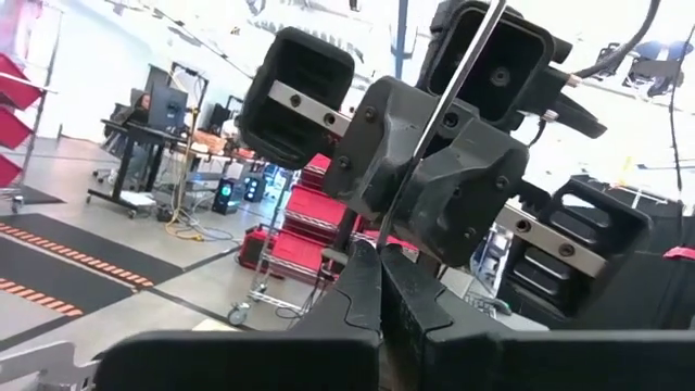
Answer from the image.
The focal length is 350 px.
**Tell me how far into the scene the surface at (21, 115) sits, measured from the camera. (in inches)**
103.0

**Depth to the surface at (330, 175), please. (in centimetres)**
16.5

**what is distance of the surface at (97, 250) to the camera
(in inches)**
101.7

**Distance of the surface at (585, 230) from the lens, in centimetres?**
16.0

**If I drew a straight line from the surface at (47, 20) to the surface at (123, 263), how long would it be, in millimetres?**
1977

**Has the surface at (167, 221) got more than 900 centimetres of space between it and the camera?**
nope

